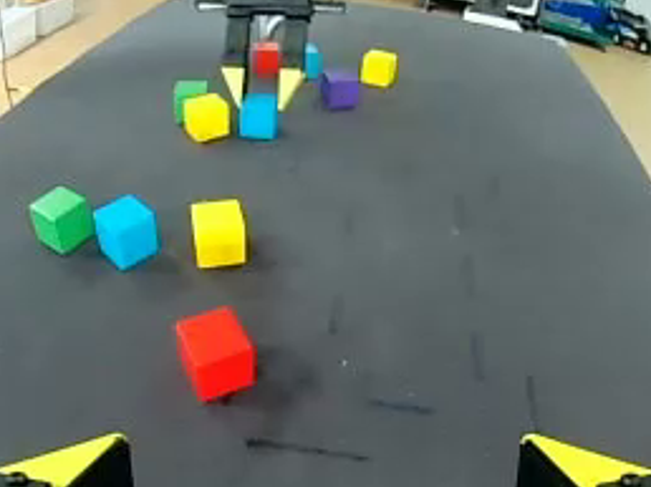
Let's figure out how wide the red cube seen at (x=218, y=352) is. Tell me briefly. 34 millimetres wide.
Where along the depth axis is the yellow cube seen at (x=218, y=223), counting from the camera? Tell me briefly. The depth is 317 millimetres.
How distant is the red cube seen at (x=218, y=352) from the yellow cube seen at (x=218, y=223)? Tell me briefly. About 99 millimetres apart.
